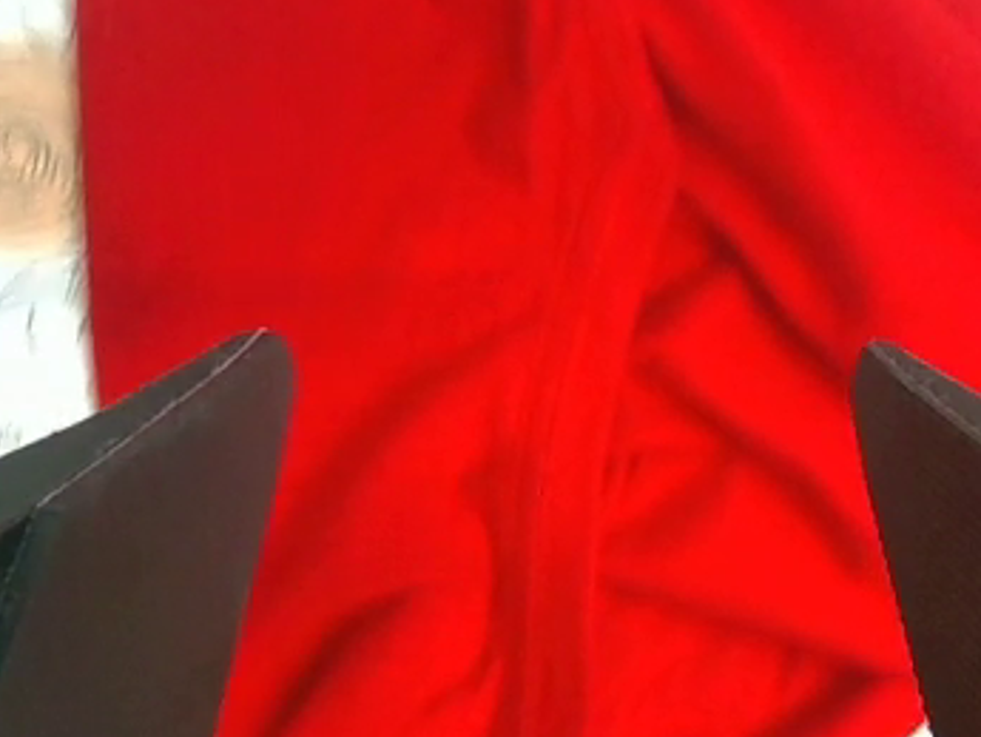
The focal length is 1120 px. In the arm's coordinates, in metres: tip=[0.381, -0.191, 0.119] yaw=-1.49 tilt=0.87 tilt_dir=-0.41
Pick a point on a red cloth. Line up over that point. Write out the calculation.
Red cloth: at (558, 58)
Spot straight below the gripper: (345, 263)
Error right in the picture ≈ 0.045 m
Error up in the picture ≈ 0.043 m
Picture right, in the arm's axes = (cos(yaw), sin(yaw)) = (cos(-1.49), sin(-1.49)) = (0.081, -0.997)
Picture up, in the arm's axes = (-sin(yaw), cos(yaw)) = (0.997, 0.081)
Move = error right · picture right + error up · picture up = 0.045 · (0.081, -0.997) + 0.043 · (0.997, 0.081) = (0.047, -0.041) m
Target = tip + move = (0.381, -0.191) + (0.047, -0.041) = (0.428, -0.232) m
Length of the move = √(0.047² + (-0.041)²) = 0.062 m
Lined up before the move (within 0.02 m)? 0.062 ≥ 0.02, so no
